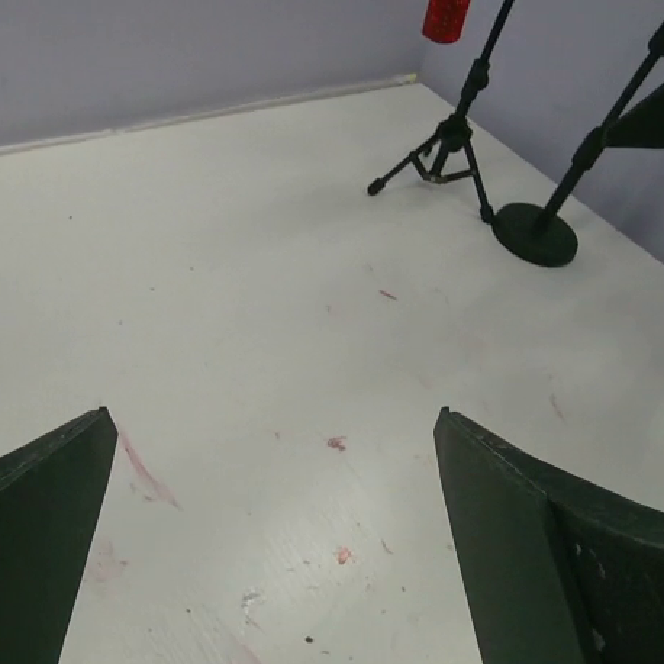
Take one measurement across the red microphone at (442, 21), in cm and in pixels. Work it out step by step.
True size: about 3.8 cm
Endpoints: (425, 21), (464, 21)
Size in the image = 464 - 425 = 39 px
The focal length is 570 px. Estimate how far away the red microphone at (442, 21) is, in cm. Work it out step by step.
Depth = focal length * true size / size in the image = 570 * 3.8 / 39 = 55.5 cm
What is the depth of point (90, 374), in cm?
46.3
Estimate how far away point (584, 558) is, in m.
0.073
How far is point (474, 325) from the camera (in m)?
0.595
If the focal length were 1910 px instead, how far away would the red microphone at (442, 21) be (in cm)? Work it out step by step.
Depth = focal length * true size / size in the image = 1910 * 3.8 / 39 = 186.1 cm
